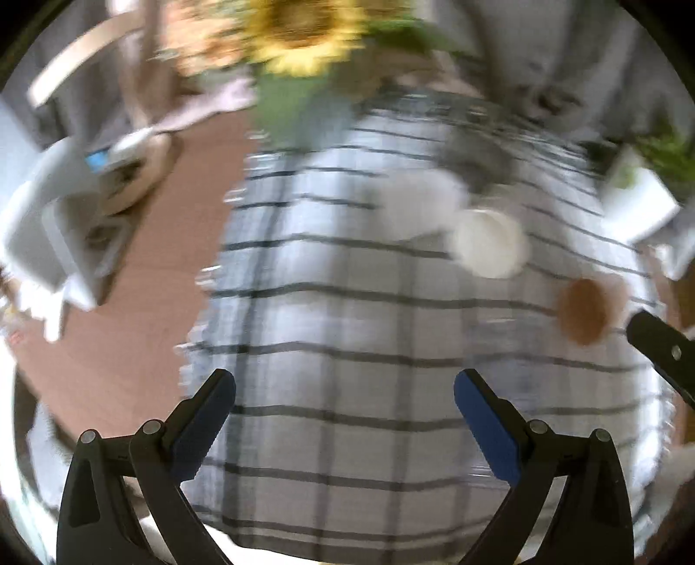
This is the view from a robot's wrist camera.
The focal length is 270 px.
At what distance from the camera does the surface at (385,147) appear?
31.9 centimetres
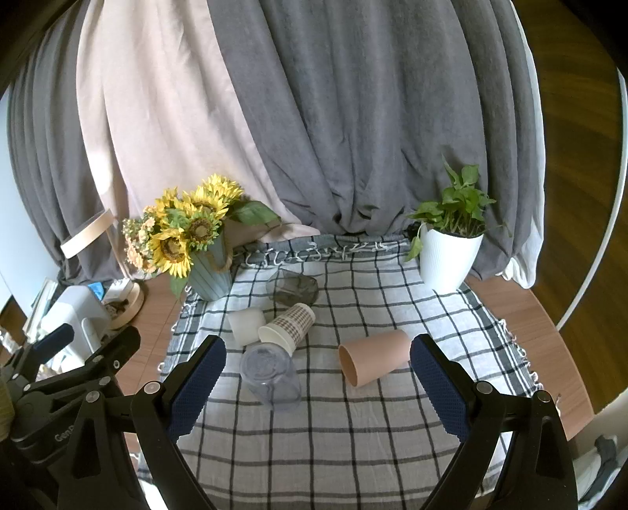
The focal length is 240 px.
At what distance from the camera does the surface at (131,214) appear?
59.5 centimetres
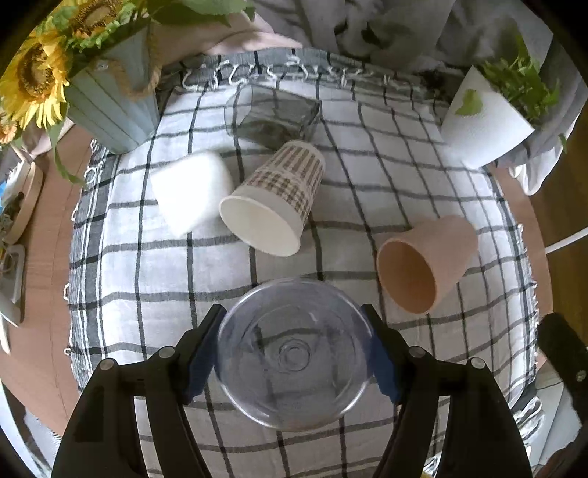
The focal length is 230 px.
At what distance from the camera does the surface at (341,176) appear?
24.3 centimetres
